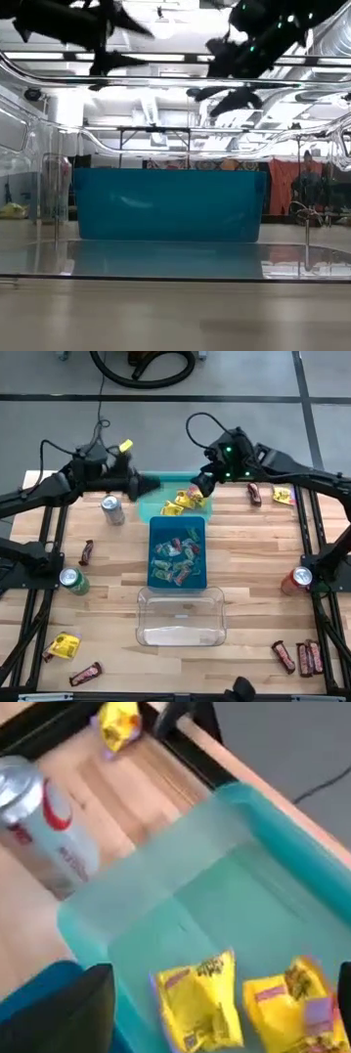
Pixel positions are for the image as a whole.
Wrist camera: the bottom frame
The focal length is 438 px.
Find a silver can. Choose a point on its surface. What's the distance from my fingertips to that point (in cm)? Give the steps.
Where the fingertips would meet: at (233, 981), depth ≈ 10.9 cm
Silver can: at (28, 823), depth ≈ 33.6 cm
Ahead = object depth - fingertip depth = 33.6 - 10.9 = 22.7 cm
Right of the fingertips ≈ -13.6 cm
Down from the fingertips ≈ -8.2 cm
Straight-line distance = √(ahead² + right² + down²) = √(22.7² + (-13.6)² + (-8.2)²) = 27.7 cm
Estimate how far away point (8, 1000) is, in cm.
30.8
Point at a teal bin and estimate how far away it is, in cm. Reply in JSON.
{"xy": [292, 907], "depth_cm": 36.0}
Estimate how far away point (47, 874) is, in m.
0.388
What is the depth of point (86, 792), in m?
0.487
